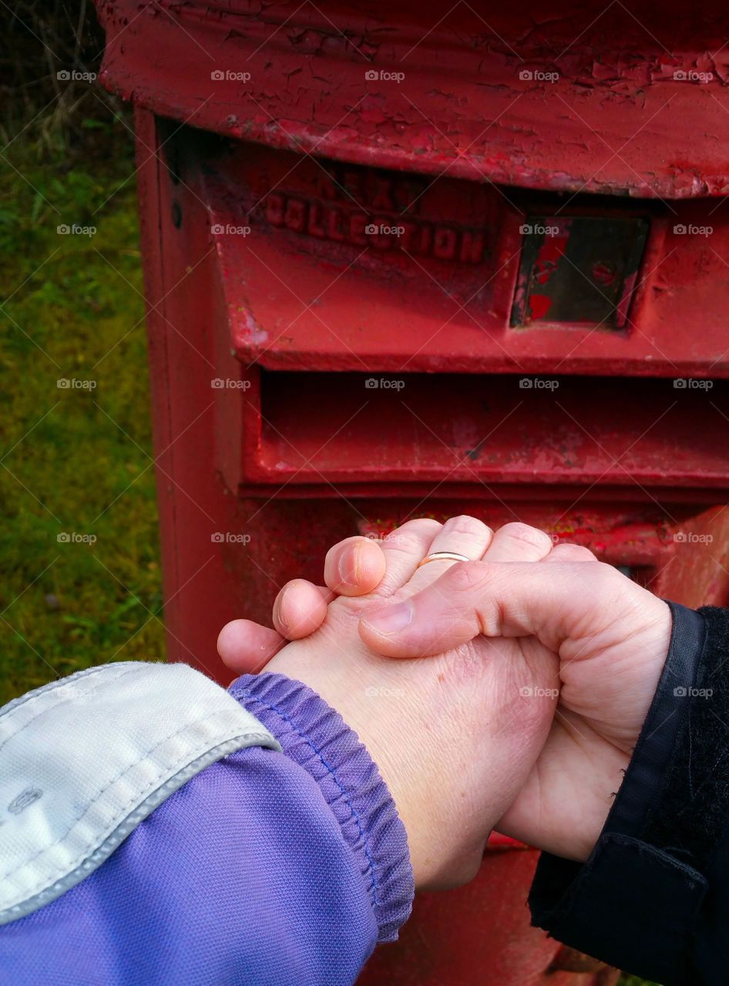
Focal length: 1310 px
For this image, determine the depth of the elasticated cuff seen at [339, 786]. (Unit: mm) Somewhere near 378 millimetres.
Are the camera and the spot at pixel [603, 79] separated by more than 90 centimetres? nope
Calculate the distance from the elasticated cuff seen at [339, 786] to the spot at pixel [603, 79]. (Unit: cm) That's roughly 23.3 centimetres.
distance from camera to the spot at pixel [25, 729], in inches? Depth: 14.1 inches.
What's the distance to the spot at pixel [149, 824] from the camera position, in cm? Roughly 34.0 centimetres from the viewpoint.
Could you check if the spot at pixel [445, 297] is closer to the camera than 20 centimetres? nope
